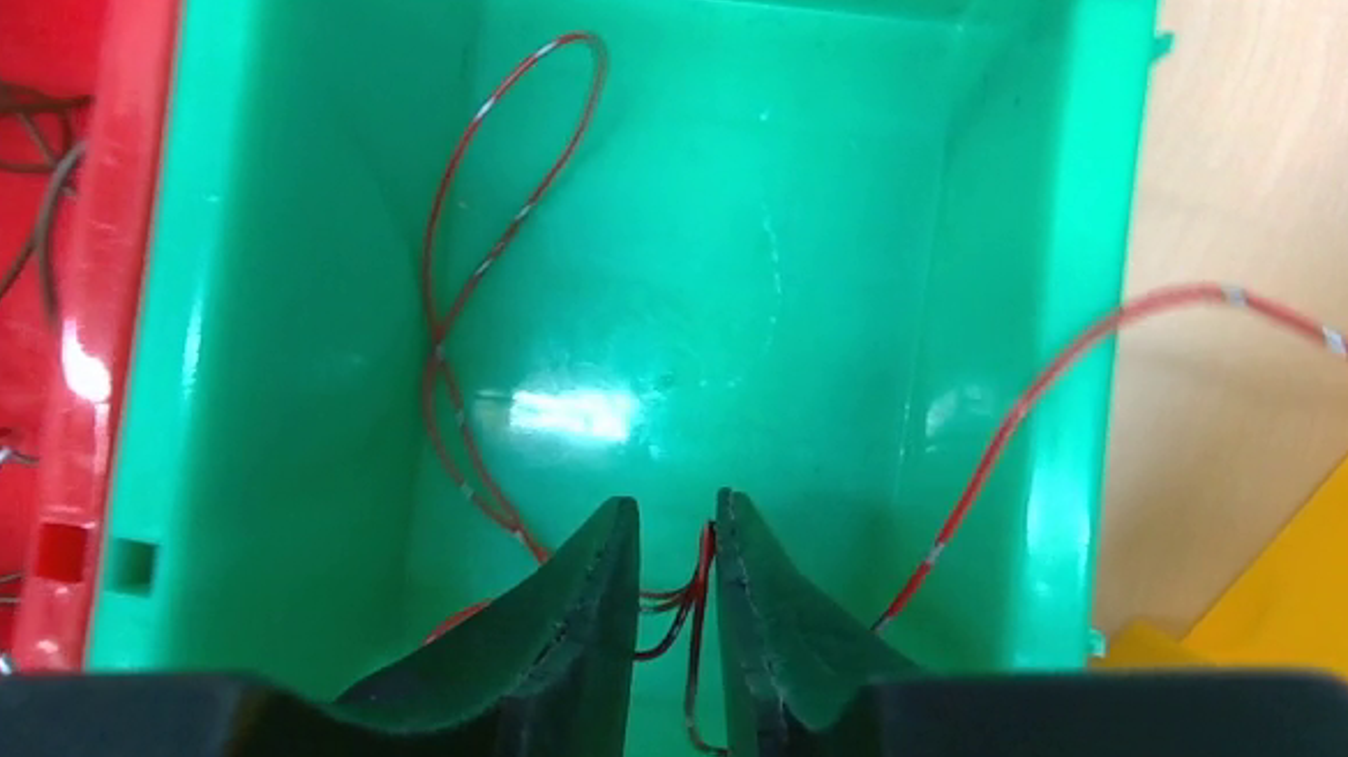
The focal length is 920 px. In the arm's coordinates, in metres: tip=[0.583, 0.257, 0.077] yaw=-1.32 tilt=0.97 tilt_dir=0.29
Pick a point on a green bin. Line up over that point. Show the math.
Green bin: at (839, 206)
Going straight down, the gripper lands at: (692, 509)
Error right in the picture ≈ 0.029 m
Error up in the picture ≈ 0.059 m
Picture right, in the arm's axes = (cos(yaw), sin(yaw)) = (cos(-1.32), sin(-1.32)) = (0.248, -0.969)
Picture up, in the arm's axes = (-sin(yaw), cos(yaw)) = (0.969, 0.248)
Move = error right × picture right + error up × picture up = 0.029 × (0.248, -0.969) + 0.059 × (0.969, 0.248) = (0.064, -0.013) m
New position = tip + move = (0.583, 0.257) + (0.064, -0.013) = (0.647, 0.244) m
Distance to move = √(0.064² + (-0.013)²) = 0.065 m
Already lined up (within 0.02 m)? 0.065 ≥ 0.02, so no
